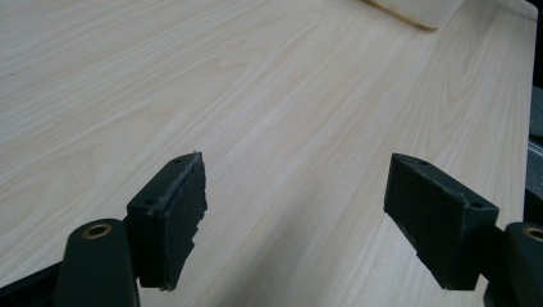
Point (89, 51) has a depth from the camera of 8.6 inches.
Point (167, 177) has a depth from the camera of 3.2 inches.
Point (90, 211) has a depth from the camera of 5.9 inches.
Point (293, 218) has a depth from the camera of 6.5 inches.
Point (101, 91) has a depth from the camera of 7.8 inches.
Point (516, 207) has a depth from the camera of 7.7 inches.
